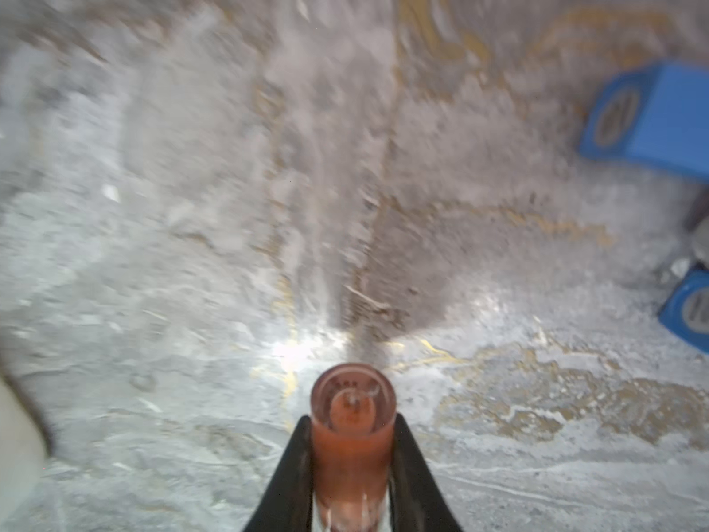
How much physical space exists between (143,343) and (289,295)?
7.7cm

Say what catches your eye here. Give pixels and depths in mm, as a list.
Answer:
- reddish translucent lipstick (352, 428): 73 mm

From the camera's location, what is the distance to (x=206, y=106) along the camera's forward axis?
0.321ft

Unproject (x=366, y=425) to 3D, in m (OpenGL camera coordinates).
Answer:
(0.003, -0.037, -0.074)

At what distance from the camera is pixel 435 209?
10.0 centimetres

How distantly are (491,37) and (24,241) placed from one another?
0.191 meters

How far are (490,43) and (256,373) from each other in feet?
0.468

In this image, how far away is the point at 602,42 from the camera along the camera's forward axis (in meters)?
0.080

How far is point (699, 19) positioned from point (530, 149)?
0.046 m

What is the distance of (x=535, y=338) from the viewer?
0.112m

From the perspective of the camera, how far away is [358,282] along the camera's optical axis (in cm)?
11.3

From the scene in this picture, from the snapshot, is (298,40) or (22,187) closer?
(298,40)

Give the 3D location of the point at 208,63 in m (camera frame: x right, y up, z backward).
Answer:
(-0.047, 0.060, -0.093)

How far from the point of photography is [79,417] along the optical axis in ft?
0.526

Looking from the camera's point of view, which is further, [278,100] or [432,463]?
[432,463]

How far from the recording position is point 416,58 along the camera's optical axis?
0.086m

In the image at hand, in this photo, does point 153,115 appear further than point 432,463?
No

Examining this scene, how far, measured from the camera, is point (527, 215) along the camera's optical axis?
0.097 metres
